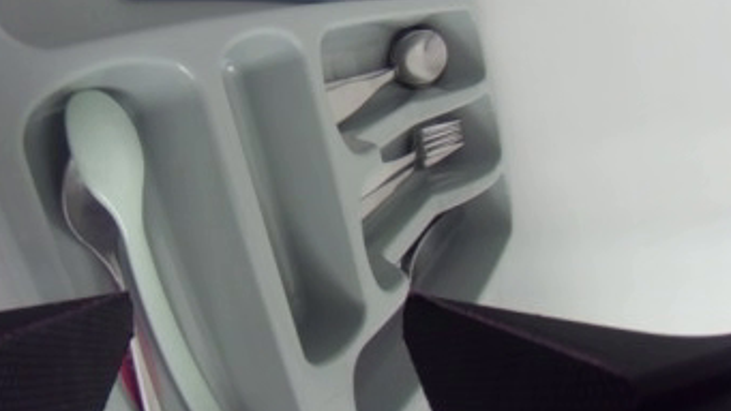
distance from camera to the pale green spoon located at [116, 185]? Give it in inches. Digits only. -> 5
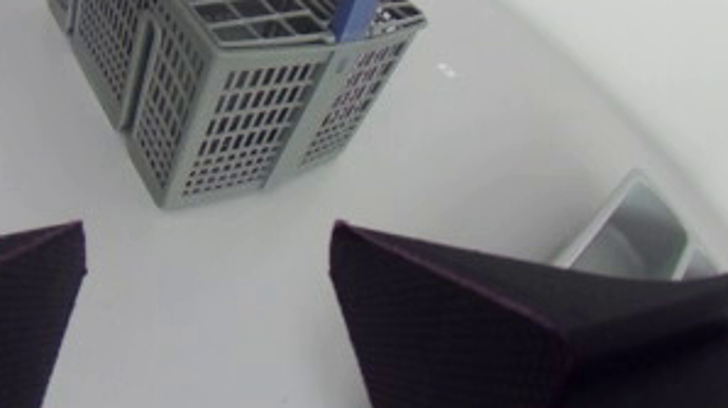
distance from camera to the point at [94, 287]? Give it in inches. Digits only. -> 10
